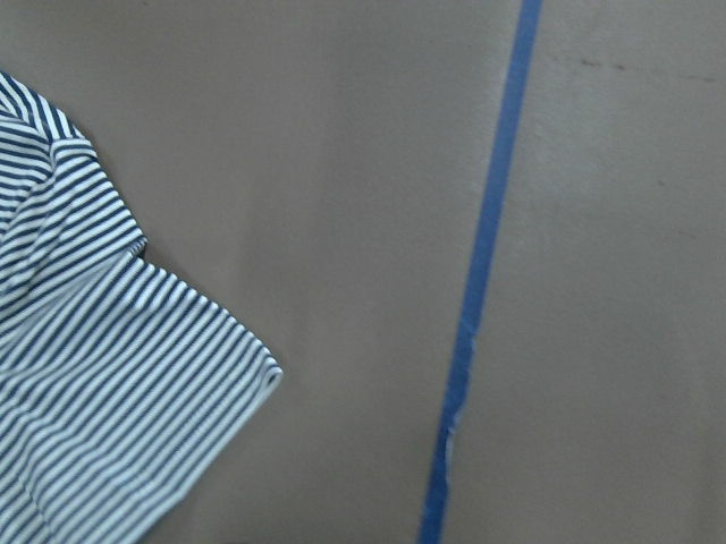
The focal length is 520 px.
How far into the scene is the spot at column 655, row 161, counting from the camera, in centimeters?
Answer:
25.3 cm or so.
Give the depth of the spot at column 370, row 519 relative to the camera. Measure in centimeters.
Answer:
Somewhere near 23.2 cm.
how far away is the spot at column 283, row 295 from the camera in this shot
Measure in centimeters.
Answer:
25.4 cm.
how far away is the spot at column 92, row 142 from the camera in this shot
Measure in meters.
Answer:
I'd estimate 0.278 m.
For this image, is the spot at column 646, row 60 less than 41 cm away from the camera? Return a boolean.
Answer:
True
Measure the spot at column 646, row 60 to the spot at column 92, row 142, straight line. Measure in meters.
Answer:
Just about 0.289 m.
